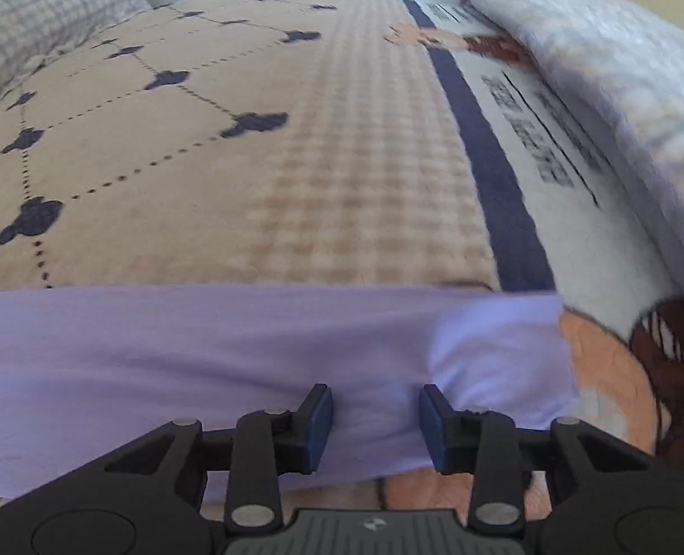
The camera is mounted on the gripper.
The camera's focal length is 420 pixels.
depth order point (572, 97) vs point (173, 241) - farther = point (572, 97)
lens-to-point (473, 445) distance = 9 centimeters
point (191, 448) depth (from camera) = 8 centimeters
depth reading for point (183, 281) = 21 centimeters
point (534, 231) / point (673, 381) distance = 12 centimeters
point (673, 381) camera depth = 15 centimeters
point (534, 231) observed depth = 23 centimeters
